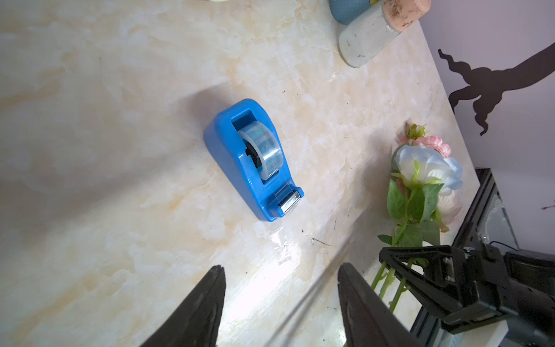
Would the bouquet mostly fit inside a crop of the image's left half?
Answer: No
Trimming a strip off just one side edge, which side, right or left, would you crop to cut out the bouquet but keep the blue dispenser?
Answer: Right
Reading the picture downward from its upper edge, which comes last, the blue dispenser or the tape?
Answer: The blue dispenser
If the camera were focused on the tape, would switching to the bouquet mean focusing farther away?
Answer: Yes
